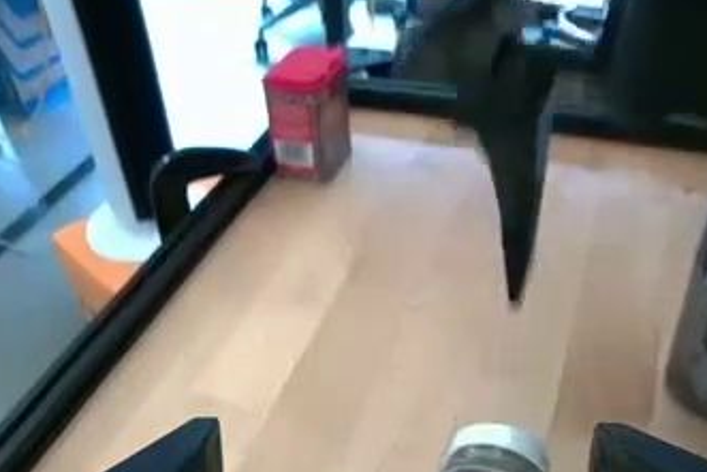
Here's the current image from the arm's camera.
Horizontally in the image, which side of the gripper is the red-lidded container located at (308, 80) on? left
Judging by the camera view, is the silvery-white lid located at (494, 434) within 100 millimetres of the gripper's fingertips, straight-line? Return a boolean. false
Compared to the silvery-white lid, is the red-lidded container located at (308, 80) down or up on screen? up
Looking at the silvery-white lid, would the red-lidded container located at (308, 80) have to come closer to the camera or go farther from it to end up there? closer
